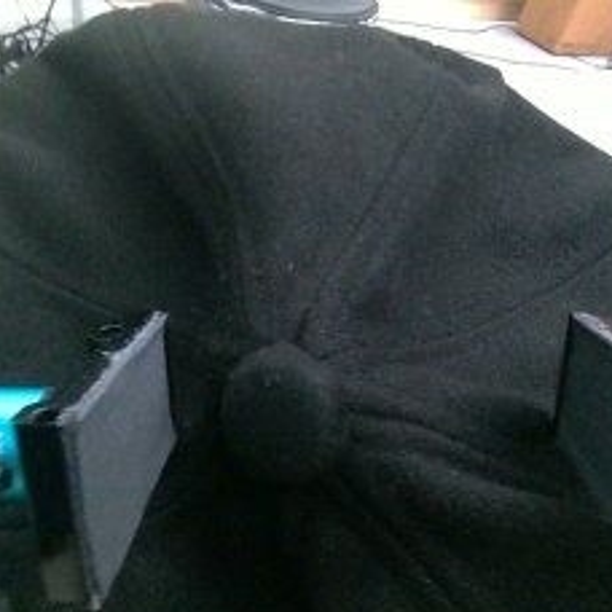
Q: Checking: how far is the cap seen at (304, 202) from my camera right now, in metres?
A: 0.103m.
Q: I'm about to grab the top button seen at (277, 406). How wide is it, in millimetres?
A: 16mm.
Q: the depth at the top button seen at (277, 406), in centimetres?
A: 8.1cm.
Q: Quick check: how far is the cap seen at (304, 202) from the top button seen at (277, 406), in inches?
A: 1.6in.
